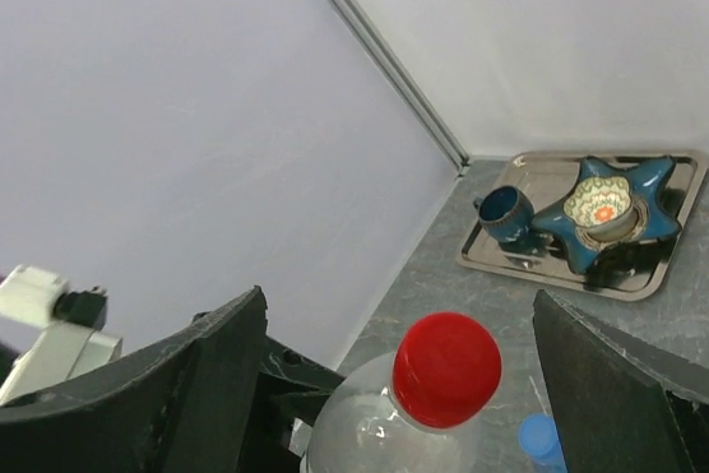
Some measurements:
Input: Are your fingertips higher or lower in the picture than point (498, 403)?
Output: higher
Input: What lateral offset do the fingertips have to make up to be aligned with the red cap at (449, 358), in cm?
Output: 1.5 to the right
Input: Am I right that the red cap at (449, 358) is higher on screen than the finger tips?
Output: no
